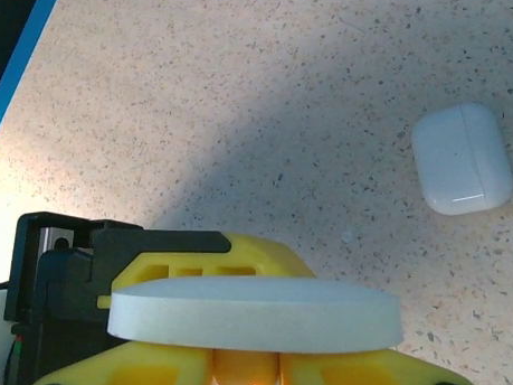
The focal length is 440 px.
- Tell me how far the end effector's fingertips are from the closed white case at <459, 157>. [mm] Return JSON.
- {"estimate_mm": 186}
